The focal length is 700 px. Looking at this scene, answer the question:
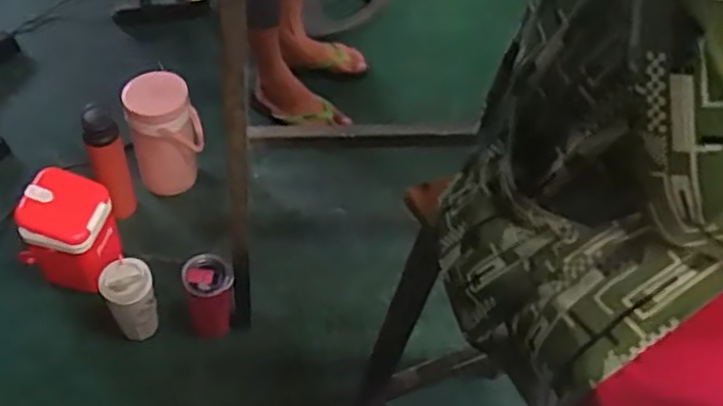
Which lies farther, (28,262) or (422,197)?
(28,262)

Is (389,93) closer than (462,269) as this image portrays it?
No

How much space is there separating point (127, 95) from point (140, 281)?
0.45 meters

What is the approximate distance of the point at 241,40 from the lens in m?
0.84

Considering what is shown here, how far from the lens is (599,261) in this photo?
23.27 inches

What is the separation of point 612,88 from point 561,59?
0.04 meters

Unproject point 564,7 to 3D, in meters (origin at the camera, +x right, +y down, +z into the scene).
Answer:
(0.142, -0.143, 0.593)

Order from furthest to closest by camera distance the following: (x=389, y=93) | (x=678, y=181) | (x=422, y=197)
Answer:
(x=389, y=93) → (x=422, y=197) → (x=678, y=181)

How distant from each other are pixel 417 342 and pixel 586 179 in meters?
0.98

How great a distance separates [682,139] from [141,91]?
122.2 cm

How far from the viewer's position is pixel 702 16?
426mm

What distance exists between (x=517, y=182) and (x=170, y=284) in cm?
92.5

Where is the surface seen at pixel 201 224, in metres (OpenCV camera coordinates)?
(-0.376, 0.052, 1.593)

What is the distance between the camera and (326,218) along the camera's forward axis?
1680 millimetres

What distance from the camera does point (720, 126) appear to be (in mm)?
442

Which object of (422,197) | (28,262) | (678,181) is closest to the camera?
(678,181)

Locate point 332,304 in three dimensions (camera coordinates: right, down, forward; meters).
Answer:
(-0.067, 0.209, 1.440)

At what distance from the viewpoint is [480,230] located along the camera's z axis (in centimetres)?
66.7

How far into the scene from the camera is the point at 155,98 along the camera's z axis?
146.6 cm

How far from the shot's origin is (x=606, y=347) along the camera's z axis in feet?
1.87

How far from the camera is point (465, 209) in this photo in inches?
27.20

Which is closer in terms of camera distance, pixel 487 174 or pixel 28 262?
pixel 487 174

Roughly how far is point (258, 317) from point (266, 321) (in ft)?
0.07
